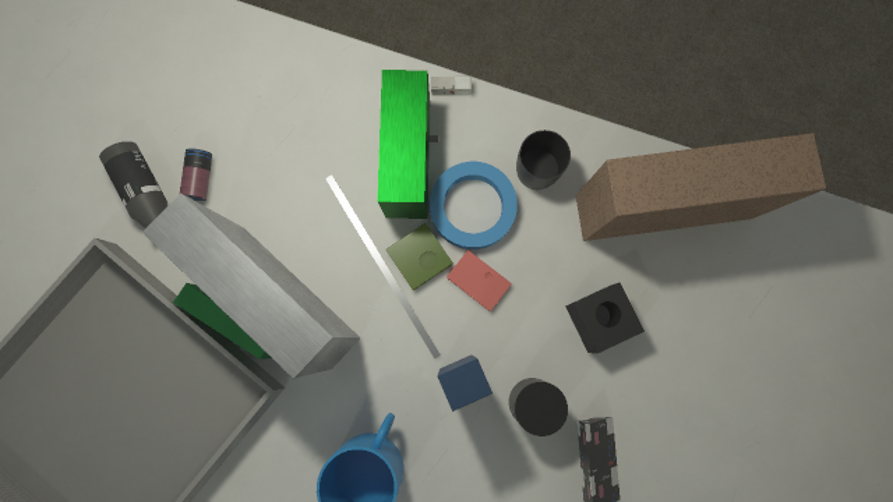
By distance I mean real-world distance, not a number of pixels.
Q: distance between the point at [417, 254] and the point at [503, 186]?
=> 13.9 centimeters
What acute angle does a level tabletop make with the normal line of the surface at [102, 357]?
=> 90°
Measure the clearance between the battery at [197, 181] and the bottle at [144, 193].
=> 1.6 centimeters
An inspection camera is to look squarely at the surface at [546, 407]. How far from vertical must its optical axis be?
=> 0°
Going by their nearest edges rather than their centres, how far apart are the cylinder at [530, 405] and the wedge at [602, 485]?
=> 2.8 centimeters
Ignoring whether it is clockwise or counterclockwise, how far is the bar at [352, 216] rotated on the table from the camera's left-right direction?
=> 58°
